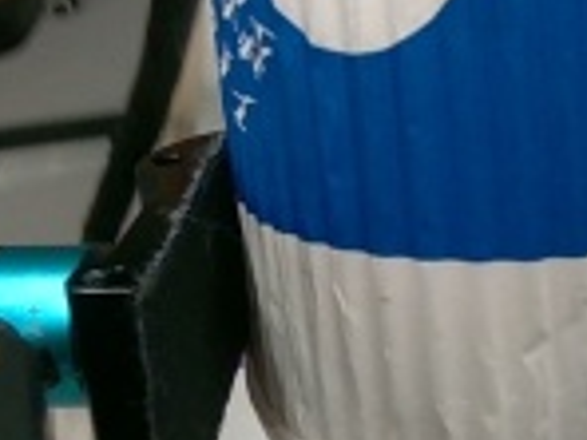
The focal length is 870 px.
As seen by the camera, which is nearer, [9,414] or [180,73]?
[9,414]

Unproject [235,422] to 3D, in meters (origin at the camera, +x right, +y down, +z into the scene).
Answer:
(-0.015, 0.057, 0.246)

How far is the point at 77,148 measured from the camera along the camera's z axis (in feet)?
5.173

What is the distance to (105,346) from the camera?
0.250 feet

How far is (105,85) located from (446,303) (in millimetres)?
1682

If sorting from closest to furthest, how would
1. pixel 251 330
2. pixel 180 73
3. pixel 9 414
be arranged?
pixel 9 414, pixel 251 330, pixel 180 73

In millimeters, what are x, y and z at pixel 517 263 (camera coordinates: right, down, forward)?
(20, 4, 75)

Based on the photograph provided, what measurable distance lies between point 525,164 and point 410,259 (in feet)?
0.044

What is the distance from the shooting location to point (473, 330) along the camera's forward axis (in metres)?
0.078

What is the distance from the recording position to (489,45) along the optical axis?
0.226ft

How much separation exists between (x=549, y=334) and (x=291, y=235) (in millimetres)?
26

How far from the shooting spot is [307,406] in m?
0.090

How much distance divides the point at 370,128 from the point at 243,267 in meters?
0.034

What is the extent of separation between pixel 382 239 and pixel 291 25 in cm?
2.0

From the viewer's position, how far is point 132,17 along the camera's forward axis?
1914 mm

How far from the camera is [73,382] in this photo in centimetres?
8.0

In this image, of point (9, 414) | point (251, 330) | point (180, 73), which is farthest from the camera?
point (180, 73)

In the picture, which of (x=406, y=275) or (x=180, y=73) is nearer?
(x=406, y=275)

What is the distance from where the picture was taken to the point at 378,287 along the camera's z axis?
8.0 centimetres

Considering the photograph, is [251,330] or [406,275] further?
[251,330]

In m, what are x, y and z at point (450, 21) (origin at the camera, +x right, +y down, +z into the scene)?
(0.013, -0.016, 0.069)

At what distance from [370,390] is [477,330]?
0.013 meters

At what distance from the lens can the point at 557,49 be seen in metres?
0.068
